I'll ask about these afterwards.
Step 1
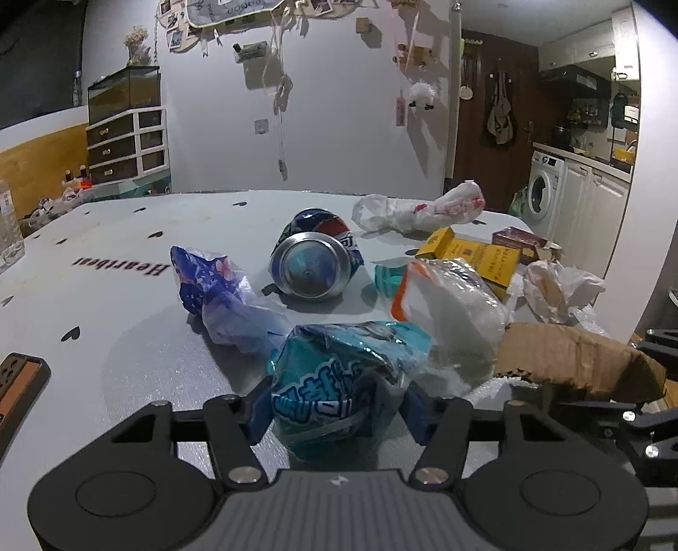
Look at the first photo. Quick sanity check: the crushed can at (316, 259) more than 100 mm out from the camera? yes
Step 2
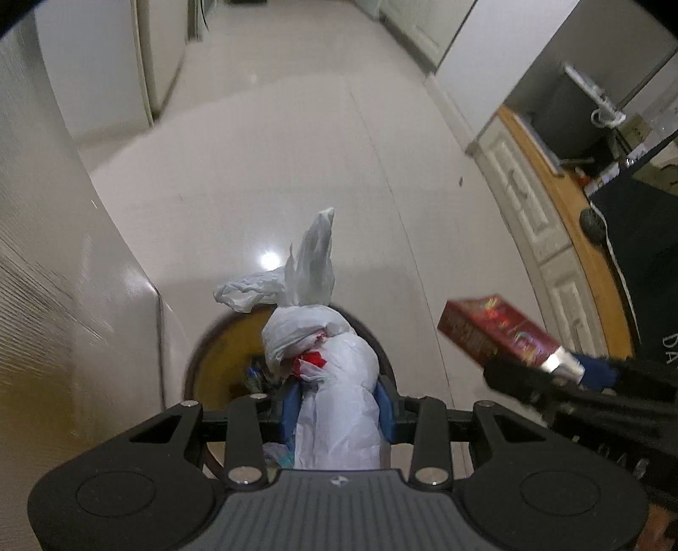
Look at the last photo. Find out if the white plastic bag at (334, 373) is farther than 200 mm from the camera no
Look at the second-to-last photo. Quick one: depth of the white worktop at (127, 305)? It's about 273 mm away.
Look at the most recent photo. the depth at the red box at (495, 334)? It's roughly 154 mm from the lens.
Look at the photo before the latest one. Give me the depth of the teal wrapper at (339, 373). Roughly 123 mm.
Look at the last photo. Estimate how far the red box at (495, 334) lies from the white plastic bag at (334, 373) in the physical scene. Estimated: 90 mm.
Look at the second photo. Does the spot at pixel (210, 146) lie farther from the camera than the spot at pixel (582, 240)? yes
